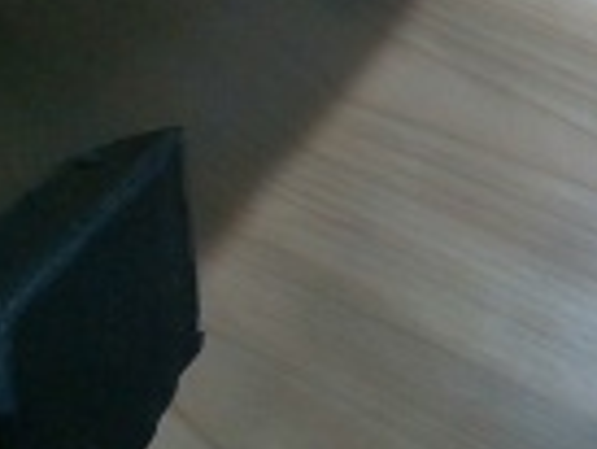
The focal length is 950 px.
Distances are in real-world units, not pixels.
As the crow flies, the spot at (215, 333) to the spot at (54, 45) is 70 millimeters.
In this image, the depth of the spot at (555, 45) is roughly 161 millimeters.
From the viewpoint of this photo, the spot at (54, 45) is 189 millimeters away.
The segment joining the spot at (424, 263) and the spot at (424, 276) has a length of 2 millimeters.
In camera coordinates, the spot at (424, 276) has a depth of 149 millimeters.
